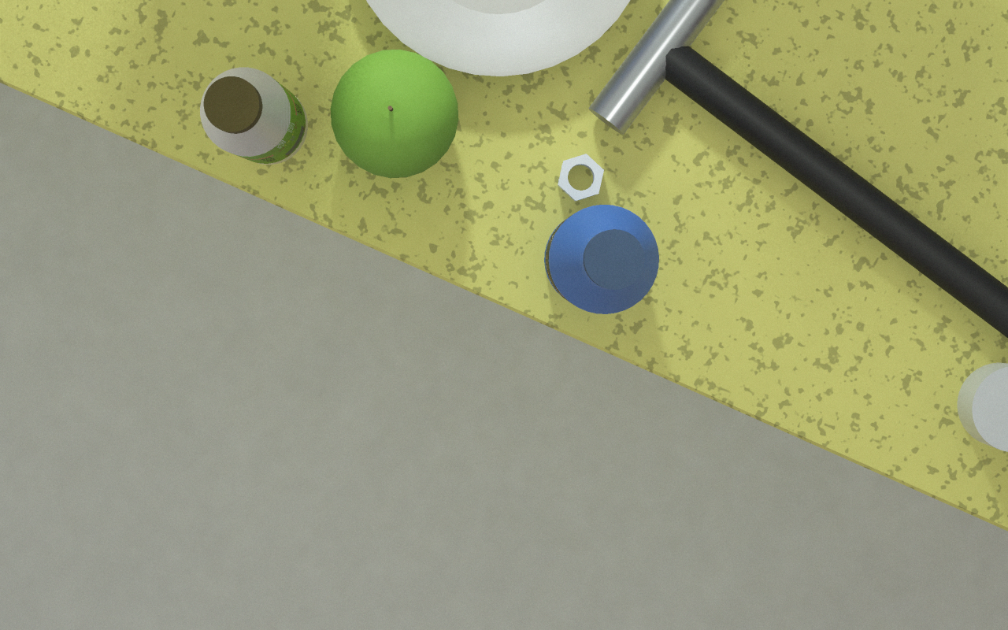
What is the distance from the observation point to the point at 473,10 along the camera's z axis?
112.3 centimetres

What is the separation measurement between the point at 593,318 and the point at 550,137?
0.380 feet

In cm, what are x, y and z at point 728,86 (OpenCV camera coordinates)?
(13.7, -13.9, 110.4)

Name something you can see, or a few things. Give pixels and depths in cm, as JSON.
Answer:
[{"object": "nut", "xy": [587, 163], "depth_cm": 111.6}]

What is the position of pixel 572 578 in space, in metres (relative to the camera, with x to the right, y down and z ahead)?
(0.067, 0.258, 1.775)

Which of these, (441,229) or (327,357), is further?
(327,357)

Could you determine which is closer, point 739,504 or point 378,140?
point 378,140

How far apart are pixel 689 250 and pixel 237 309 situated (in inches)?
29.10

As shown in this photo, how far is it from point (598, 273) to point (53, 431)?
3.301 ft

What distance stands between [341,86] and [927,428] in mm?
420

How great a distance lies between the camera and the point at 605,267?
0.900 metres

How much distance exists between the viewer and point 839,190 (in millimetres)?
1105

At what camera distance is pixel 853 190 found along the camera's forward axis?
1.104 meters

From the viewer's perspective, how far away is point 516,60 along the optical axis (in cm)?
110.8

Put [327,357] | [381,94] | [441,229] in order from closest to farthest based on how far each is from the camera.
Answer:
1. [381,94]
2. [441,229]
3. [327,357]

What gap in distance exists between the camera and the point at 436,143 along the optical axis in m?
1.073

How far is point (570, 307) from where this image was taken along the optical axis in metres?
1.132

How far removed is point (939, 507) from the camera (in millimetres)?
1773
